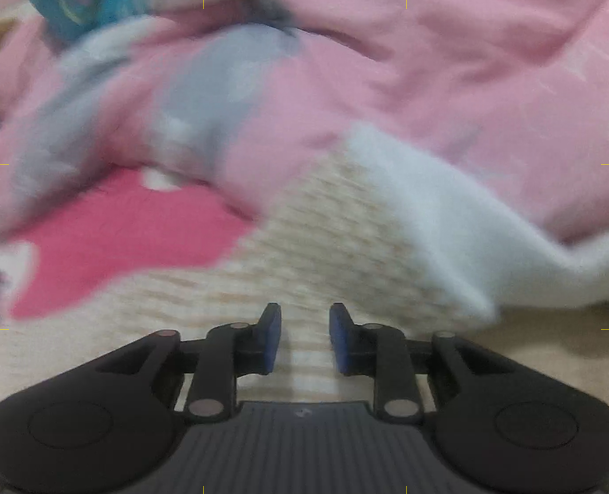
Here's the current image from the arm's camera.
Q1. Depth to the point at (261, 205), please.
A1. Roughly 223 millimetres

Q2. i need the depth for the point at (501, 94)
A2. Roughly 153 millimetres

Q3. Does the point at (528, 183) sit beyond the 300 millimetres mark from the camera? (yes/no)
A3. No

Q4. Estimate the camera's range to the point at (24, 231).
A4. Roughly 302 millimetres

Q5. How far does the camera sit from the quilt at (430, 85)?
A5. Roughly 187 millimetres

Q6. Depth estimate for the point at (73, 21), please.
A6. Roughly 323 millimetres

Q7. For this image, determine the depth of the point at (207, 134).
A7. Roughly 273 millimetres

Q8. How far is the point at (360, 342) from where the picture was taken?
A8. Roughly 93 millimetres

